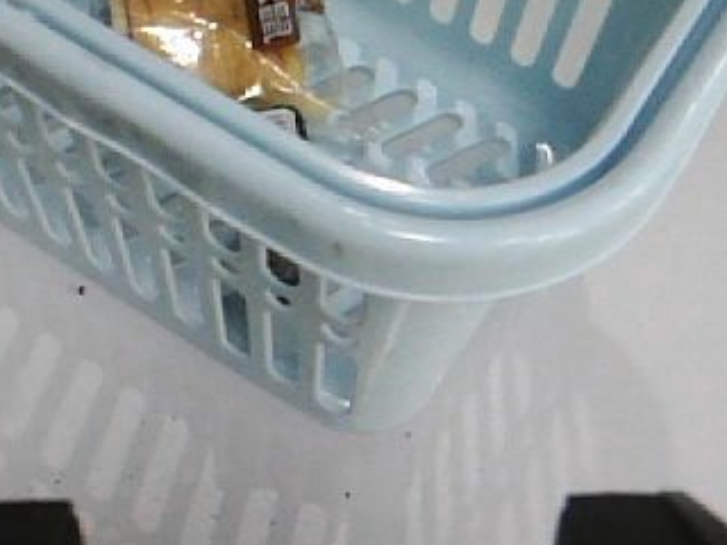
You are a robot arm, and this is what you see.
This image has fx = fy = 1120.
(1) Depth reading at pixel [605, 164]?
Solution: approximately 0.236 m
(2) Estimate how far pixel [235, 60] lies from pixel [664, 403] in the physical scene.
Solution: approximately 0.203 m
(3) Along the viewing direction, how far away is pixel [609, 334]?
Solution: approximately 0.432 m
(4) Could you work out the distance between pixel [605, 164] and pixel [616, 382]?
Solution: approximately 0.201 m
